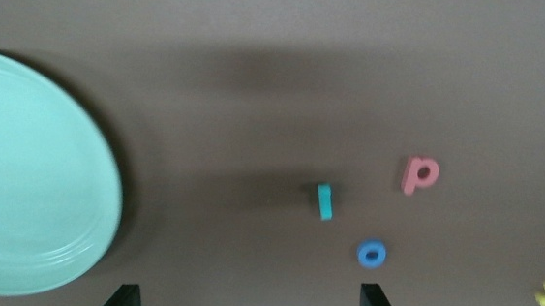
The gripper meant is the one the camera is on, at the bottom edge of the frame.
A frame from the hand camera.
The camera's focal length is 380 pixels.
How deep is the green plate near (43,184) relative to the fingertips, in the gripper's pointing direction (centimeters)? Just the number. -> 13.3
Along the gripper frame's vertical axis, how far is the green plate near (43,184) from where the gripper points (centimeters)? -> up by 2.4
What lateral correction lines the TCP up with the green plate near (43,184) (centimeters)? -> left by 17.3
